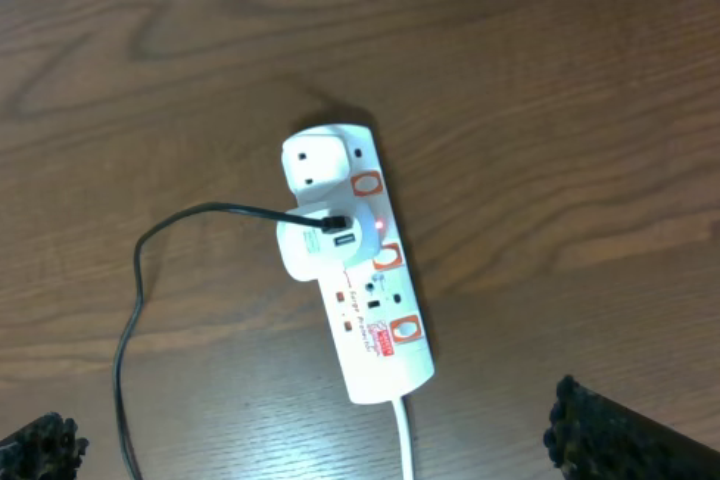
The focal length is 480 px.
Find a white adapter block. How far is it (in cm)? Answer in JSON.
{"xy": [358, 267], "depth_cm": 34.8}
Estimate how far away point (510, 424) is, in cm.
35.7
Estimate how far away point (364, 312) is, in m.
0.35
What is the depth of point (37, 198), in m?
0.43
